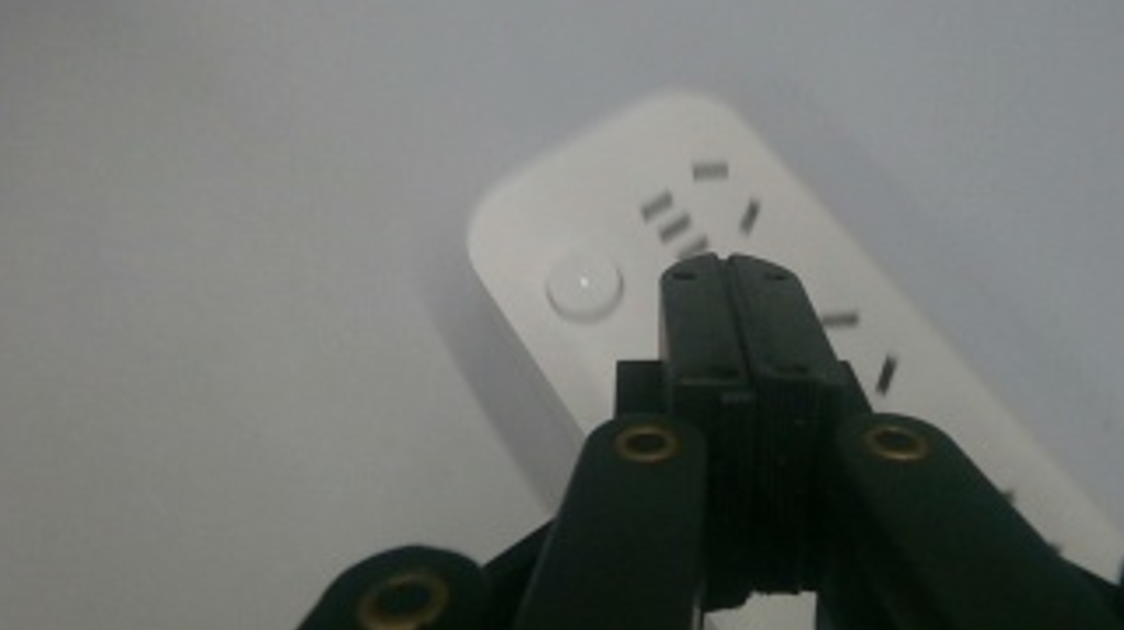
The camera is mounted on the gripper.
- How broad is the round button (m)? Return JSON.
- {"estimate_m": 0.014}
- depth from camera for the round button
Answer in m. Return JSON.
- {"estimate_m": 0.141}
